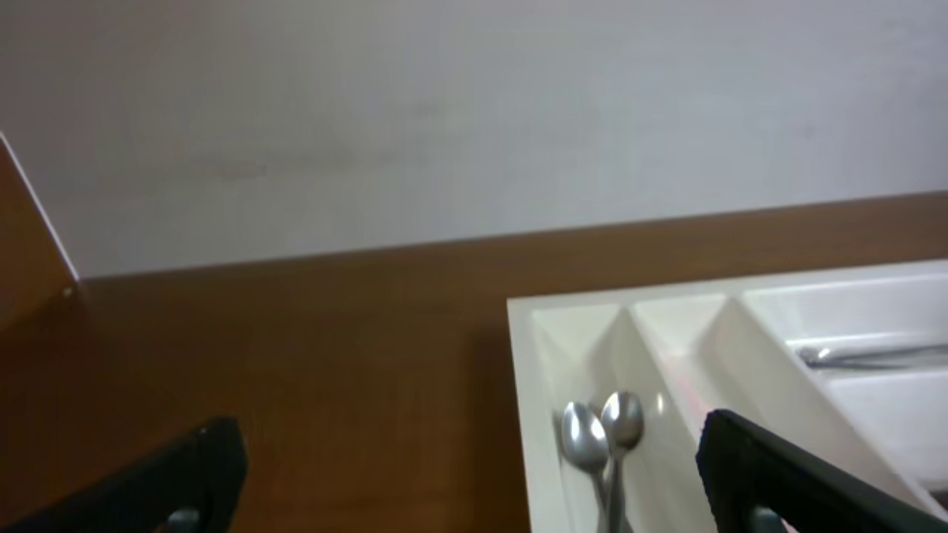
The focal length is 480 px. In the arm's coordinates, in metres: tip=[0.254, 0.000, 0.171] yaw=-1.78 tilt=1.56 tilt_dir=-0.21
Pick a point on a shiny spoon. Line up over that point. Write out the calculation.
Shiny spoon: at (624, 416)
Going straight down, the gripper lands: below the image
Offset right in the image ≈ 0.080 m
Offset up in the image ≈ 0.162 m
Image right, in the arm's axes = (cos(yaw), sin(yaw)) = (cos(-1.78), sin(-1.78)) = (-0.208, -0.978)
Image up, in the arm's axes = (-sin(yaw), cos(yaw)) = (0.978, -0.208)
Move = offset right · image right + offset up · image up = 0.080 · (-0.208, -0.978) + 0.162 · (0.978, -0.208) = (0.142, -0.112) m
Goal = tip + move = (0.254, 0.000) + (0.142, -0.112) = (0.396, -0.112) m
Length of the move = √(0.142² + (-0.112)²) = 0.181 m
Lined up to begin with (within 0.02 m)? 0.181 ≥ 0.02, so no
